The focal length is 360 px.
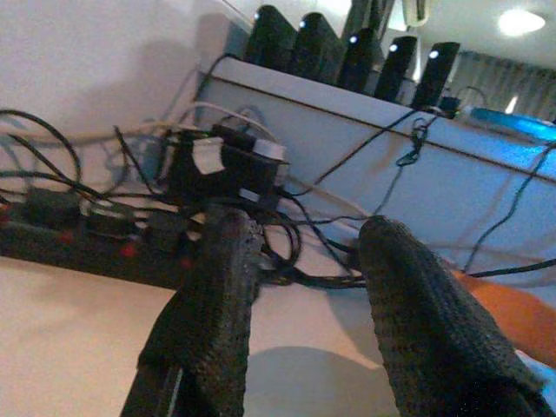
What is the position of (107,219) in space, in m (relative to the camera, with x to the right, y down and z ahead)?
(-0.164, 0.009, 0.325)

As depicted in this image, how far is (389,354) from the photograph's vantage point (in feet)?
0.238

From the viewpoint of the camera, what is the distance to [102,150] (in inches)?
18.95

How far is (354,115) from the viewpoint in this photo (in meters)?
0.534

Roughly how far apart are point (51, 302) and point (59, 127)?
0.248 meters

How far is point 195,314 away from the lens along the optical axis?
6.4 cm

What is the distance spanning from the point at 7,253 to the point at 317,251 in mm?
363

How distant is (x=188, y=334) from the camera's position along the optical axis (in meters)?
0.061

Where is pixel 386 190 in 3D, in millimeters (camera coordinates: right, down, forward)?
(157, -28, 536)

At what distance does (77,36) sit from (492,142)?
1.760 ft

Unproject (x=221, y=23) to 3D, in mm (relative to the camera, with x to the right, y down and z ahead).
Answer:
(-110, -331, 619)

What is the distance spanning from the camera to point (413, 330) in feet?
0.214

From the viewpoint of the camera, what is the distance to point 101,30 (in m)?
0.433

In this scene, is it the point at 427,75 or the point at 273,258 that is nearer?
the point at 273,258

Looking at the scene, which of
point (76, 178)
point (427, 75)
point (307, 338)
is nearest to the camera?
point (307, 338)

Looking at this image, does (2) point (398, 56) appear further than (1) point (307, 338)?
Yes

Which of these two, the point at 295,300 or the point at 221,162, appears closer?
the point at 295,300

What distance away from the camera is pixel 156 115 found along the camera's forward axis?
564mm

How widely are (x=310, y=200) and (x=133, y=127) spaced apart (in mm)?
297

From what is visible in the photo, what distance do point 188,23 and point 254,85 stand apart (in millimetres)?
139

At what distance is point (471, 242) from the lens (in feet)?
1.623

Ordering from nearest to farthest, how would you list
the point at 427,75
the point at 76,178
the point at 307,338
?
the point at 307,338
the point at 76,178
the point at 427,75

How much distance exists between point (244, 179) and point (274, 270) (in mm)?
154
